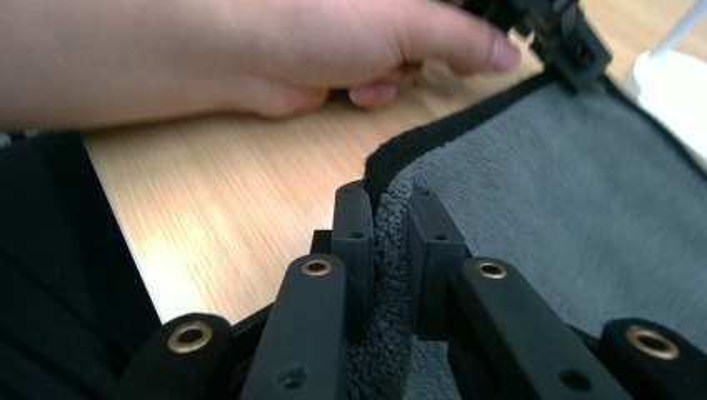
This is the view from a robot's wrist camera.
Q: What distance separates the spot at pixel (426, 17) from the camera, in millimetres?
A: 154 millimetres
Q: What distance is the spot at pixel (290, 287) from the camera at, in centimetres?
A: 6.4 centimetres
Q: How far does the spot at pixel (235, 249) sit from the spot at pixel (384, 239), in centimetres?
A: 7.7 centimetres
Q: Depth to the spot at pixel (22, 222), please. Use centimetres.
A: 20.9 centimetres
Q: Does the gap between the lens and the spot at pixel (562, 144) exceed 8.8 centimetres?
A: yep
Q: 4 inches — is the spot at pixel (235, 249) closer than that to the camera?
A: nope
